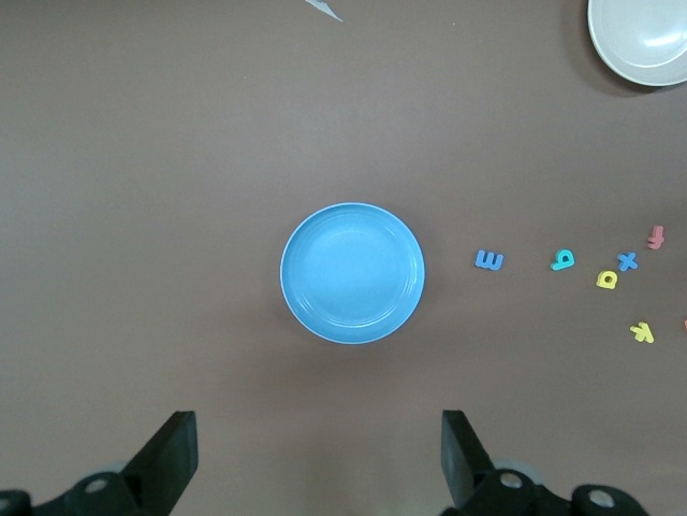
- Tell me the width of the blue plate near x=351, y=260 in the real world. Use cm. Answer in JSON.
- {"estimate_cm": 19.4}
